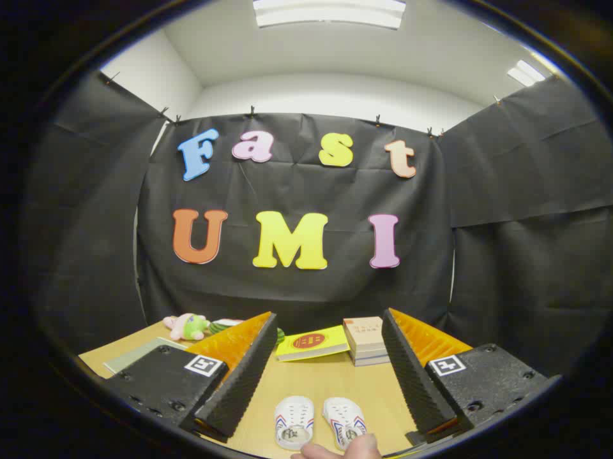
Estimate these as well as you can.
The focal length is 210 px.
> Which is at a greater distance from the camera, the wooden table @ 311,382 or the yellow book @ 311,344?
The yellow book
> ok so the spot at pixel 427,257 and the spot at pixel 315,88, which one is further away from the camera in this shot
The spot at pixel 315,88
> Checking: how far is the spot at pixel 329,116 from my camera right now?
Approximately 120.4 cm
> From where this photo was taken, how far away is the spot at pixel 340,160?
Approximately 113.5 cm
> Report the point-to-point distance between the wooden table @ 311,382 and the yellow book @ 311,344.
Approximately 18.5 cm
